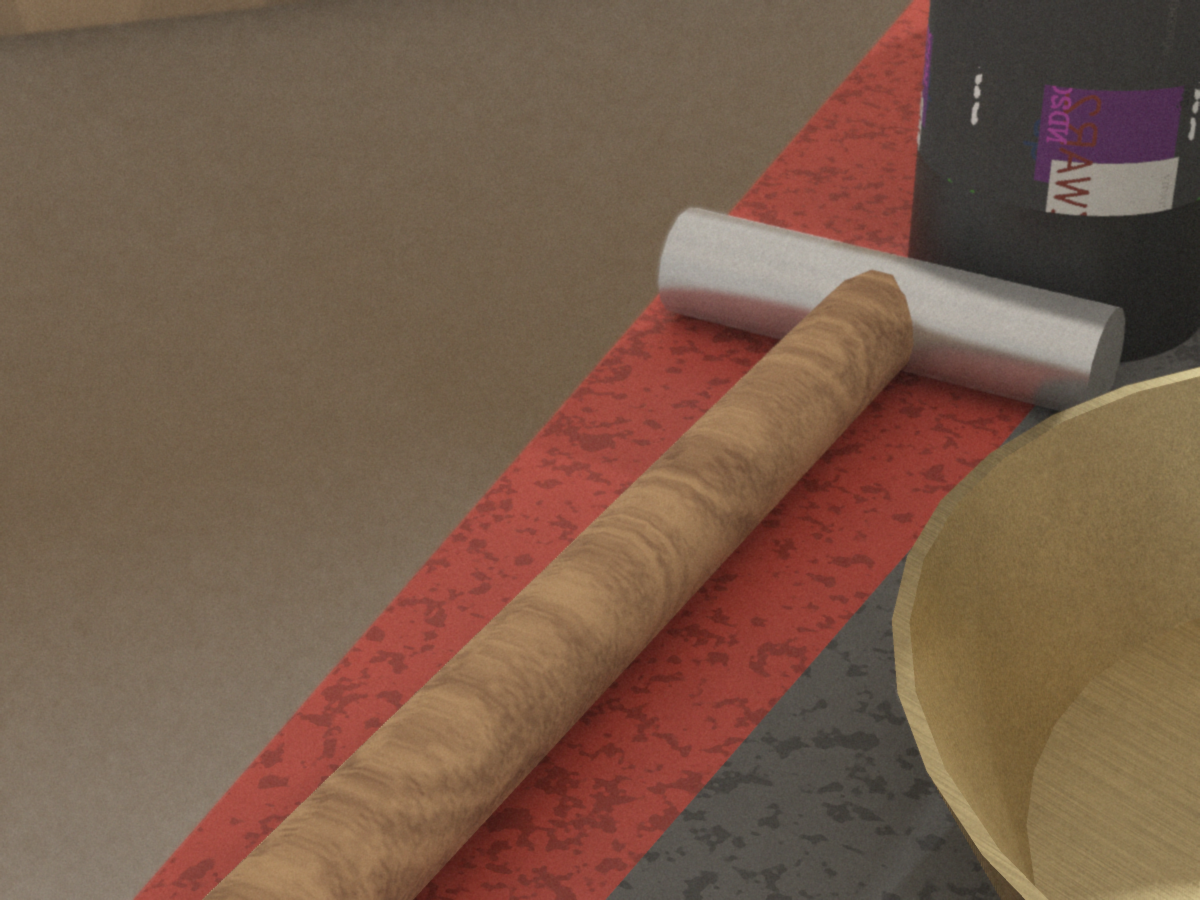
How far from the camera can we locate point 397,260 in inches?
110.15

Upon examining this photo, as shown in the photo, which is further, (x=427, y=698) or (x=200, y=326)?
(x=200, y=326)

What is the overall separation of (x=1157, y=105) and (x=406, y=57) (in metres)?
2.862

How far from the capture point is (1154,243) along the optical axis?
0.576 m

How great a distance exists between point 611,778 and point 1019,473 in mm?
98

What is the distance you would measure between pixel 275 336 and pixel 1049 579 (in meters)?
2.215

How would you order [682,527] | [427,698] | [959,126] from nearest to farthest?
1. [427,698]
2. [682,527]
3. [959,126]

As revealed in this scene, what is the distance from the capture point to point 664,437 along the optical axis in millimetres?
557

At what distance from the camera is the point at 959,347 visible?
56.4 cm

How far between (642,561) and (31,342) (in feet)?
7.330

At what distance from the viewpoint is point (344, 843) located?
15.42 inches

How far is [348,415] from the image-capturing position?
97.74 inches

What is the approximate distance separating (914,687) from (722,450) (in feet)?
0.377

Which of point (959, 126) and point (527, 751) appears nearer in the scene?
point (527, 751)

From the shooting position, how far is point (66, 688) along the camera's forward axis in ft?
6.782

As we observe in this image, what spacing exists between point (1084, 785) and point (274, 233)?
8.139 ft

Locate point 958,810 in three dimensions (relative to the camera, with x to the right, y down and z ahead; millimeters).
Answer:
(55, 55, 369)

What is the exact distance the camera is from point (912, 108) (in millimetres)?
732

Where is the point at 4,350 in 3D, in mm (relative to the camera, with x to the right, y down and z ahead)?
(-638, -107, 2593)

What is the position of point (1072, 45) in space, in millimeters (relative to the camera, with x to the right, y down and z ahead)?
(107, -92, 549)

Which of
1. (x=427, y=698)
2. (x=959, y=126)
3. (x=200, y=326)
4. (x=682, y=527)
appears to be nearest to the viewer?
(x=427, y=698)

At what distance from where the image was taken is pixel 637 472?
0.544 m

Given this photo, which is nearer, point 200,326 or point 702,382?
point 702,382
